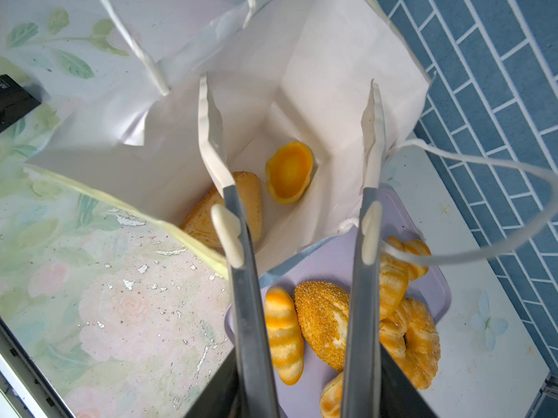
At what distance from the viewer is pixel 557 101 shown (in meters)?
0.310

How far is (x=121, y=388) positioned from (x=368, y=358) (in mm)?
393

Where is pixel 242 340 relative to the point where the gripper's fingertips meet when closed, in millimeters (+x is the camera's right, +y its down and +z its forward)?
(-20, -18, -23)

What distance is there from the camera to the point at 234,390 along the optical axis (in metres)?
0.074

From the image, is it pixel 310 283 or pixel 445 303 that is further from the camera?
pixel 445 303

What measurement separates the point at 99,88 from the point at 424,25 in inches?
21.70

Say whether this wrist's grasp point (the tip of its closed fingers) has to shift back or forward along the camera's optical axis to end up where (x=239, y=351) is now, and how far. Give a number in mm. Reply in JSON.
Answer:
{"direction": "back", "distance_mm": 24}

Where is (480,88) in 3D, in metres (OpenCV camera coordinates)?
(0.355, -0.199, 0.386)

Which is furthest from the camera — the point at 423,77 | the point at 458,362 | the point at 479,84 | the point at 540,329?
the point at 540,329

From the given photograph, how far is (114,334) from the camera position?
334mm

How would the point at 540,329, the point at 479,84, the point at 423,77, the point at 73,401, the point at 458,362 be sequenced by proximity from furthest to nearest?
the point at 540,329 > the point at 458,362 > the point at 479,84 > the point at 73,401 > the point at 423,77

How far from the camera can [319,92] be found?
23.5cm

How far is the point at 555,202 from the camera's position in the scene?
0.359 m

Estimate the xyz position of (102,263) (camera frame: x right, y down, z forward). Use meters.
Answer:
(-0.237, 0.070, 0.345)

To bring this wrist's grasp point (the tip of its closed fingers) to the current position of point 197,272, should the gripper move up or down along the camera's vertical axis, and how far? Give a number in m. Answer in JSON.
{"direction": "down", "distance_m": 0.037}

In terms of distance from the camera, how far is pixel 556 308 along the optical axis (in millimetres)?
429

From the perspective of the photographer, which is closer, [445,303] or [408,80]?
[408,80]

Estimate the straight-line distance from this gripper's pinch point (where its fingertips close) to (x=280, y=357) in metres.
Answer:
0.275

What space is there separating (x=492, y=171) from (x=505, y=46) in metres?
0.202

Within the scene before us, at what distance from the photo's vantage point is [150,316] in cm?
34.5

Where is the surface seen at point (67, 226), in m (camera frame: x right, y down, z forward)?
(-0.278, 0.023, 0.345)

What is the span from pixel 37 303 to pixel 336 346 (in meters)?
0.393

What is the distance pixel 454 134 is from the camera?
457 millimetres

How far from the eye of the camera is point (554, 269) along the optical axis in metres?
0.401

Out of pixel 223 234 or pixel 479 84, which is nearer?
pixel 223 234

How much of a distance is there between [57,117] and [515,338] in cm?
94.5

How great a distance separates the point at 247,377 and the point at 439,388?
22.05 inches
